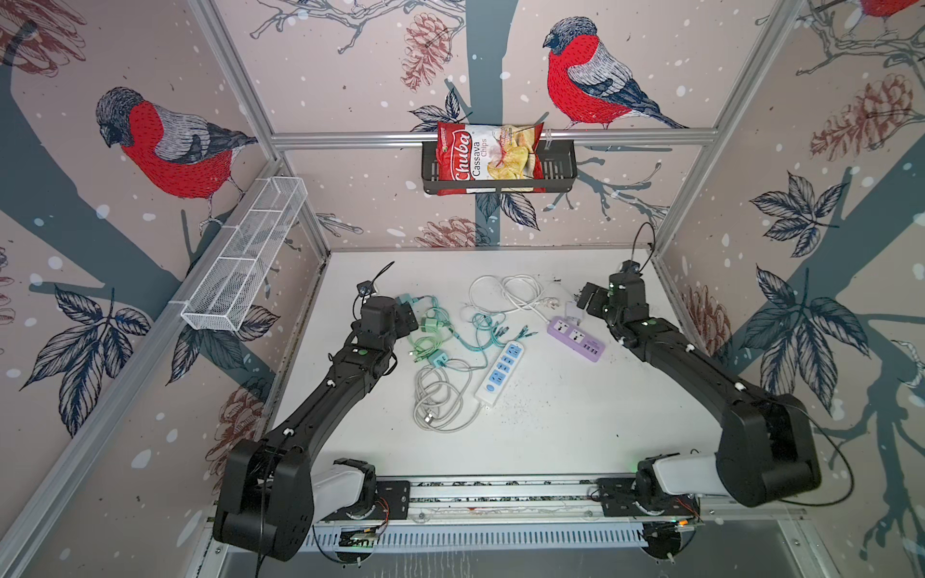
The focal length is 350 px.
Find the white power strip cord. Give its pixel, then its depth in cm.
(515, 292), 111.1 cm
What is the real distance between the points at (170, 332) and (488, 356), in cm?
68.7
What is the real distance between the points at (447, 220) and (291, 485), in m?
0.938
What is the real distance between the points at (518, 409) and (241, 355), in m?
0.693
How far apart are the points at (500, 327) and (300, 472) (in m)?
0.692
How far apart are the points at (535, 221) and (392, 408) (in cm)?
76.1
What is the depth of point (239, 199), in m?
0.865
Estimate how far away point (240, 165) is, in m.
0.874
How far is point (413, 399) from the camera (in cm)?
89.6
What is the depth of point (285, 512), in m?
0.400
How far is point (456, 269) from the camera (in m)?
1.294
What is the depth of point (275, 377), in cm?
98.3
